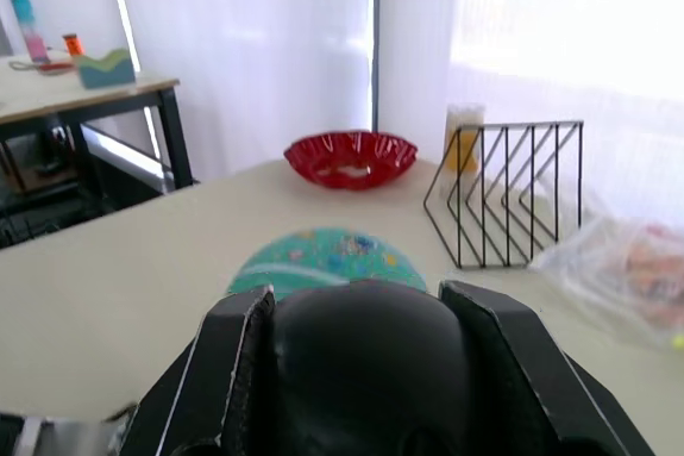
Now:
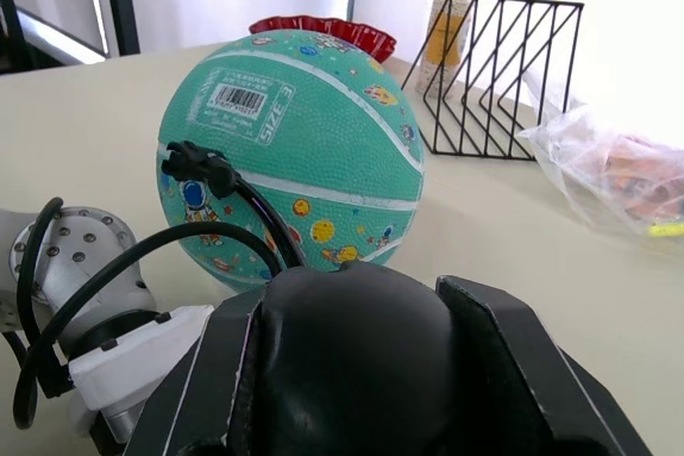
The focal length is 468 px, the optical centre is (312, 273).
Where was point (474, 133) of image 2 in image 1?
[495, 236]
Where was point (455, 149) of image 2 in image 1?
[478, 259]
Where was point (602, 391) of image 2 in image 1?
on the gripper
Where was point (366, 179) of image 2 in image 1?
hidden
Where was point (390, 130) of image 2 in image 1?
hidden
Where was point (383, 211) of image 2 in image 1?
hidden
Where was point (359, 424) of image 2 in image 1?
on the gripper
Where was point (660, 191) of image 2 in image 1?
out of view
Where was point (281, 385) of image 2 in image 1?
on the gripper
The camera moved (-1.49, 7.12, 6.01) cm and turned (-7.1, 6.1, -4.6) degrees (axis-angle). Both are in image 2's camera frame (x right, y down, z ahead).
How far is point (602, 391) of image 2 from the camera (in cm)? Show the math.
In image 1: it moves with the camera, so can't triangulate
Depth ≈ 6.1 cm
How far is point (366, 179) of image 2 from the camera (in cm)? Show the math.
In image 1: hidden, so can't triangulate
Depth ≈ 24.0 cm
